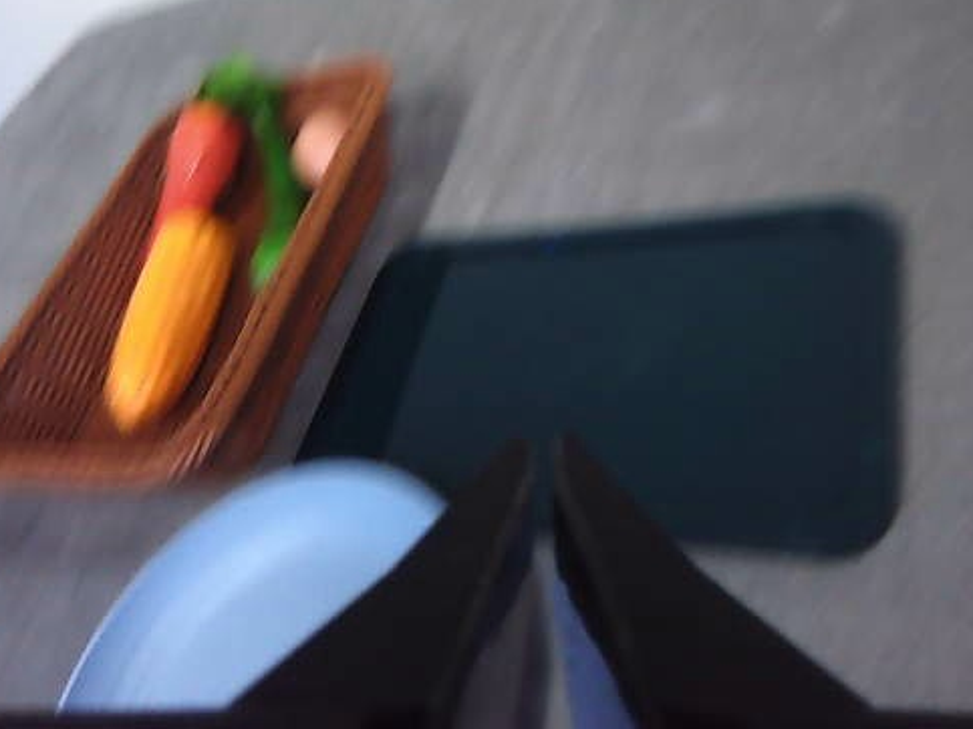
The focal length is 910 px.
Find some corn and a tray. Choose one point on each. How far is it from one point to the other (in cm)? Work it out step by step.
Corn: at (174, 305), depth ≈ 49.4 cm
Tray: at (31, 421), depth ≈ 50.6 cm
Offset across the image ≈ 10.6 cm
Depth offset = 50.6 - 49.4 = 1.2 cm
Straight-line distance = sqrt(offset across the image^2 + depth offset^2) = sqrt(10.6^2 + 1.2^2) = 10.7 cm
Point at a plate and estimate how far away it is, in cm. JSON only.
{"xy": [283, 552], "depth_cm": 39.9}
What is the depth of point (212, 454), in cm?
40.9
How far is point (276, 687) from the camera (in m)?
0.068
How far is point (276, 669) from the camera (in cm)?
7.0
